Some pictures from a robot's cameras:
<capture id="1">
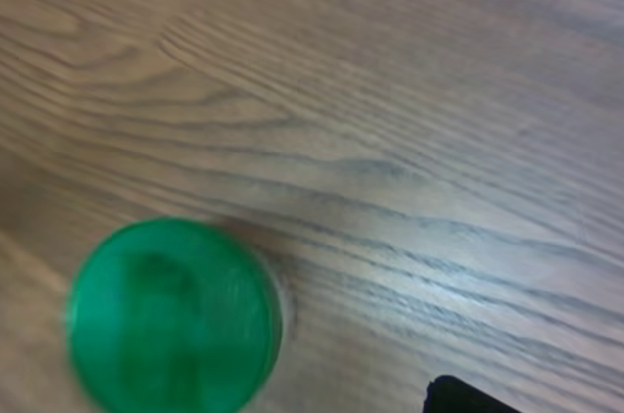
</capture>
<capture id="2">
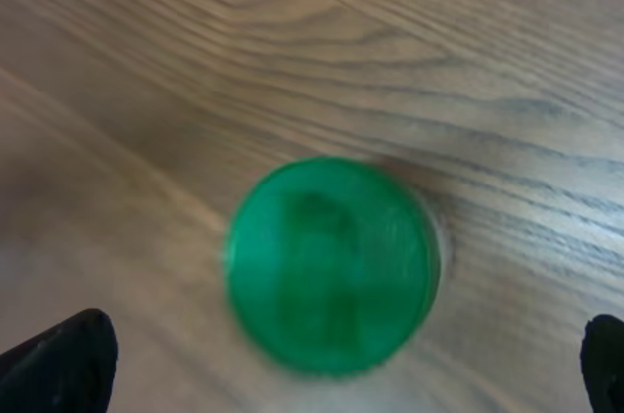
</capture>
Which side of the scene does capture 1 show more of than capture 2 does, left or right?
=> Right.
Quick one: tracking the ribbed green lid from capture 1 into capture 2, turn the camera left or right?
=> Right.
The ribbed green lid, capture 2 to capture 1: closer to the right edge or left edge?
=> Left edge.
